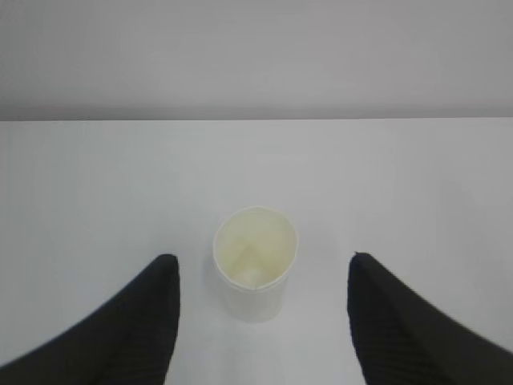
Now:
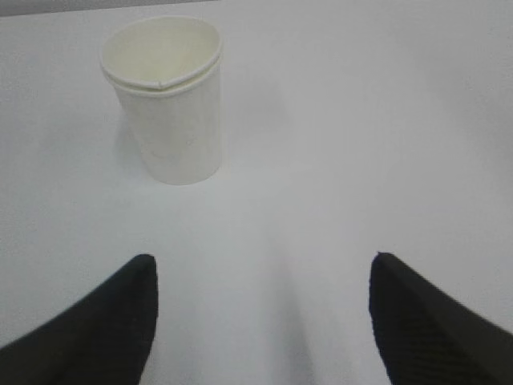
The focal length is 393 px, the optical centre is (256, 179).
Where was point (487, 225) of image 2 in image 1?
out of view
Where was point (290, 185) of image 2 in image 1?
[333, 337]
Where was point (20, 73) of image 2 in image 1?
[130, 189]
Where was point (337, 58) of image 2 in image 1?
[381, 204]
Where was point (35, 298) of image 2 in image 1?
out of view
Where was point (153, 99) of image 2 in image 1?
[248, 294]
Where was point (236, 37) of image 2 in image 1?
[299, 167]
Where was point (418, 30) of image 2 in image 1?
[455, 180]
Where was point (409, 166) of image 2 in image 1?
hidden
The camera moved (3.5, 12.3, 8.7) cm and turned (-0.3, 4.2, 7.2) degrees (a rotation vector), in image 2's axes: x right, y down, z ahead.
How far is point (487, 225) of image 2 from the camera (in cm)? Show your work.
Same point in image 1: out of view, so can't triangulate
Depth by eye ≈ 24.0 cm
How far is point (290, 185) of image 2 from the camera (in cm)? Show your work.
Same point in image 1: (333, 337)
Lens distortion: small
With the camera's turn undone = (333, 337) rotated by (0.3, -4.2, -7.2) degrees = (322, 324)
Shift in y = 324 − 185 = 139 px
Pixels from centre = 324 − 179 = 145 px
Depth = (focal length × move down − pixels from centre × move ahead) / shift = (393 × 12.3 − 145 × 8.7) / 139 = (4833.9 − 1261.5) / 139 = 3572.4 / 139 = 25.7 cm
